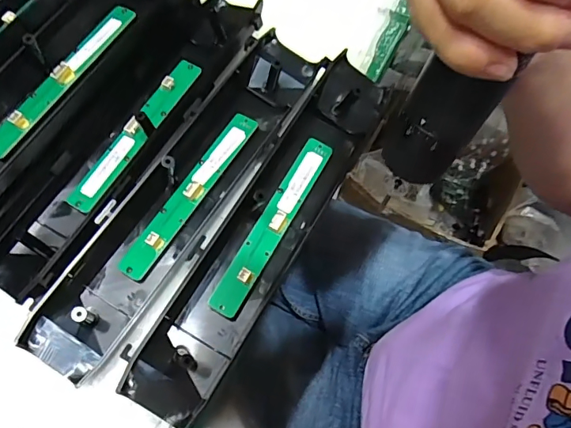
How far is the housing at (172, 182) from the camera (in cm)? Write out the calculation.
Edges: (289, 49), (55, 371)
Real size ≈ 26.7 cm
Size in the image = √((289 - 55)² + (371 - 49)²) = 398 px
Focal length ≈ 450 px
Depth = focal length × real size / size in the image = 450 × 26.7 / 398 = 30.2 cm
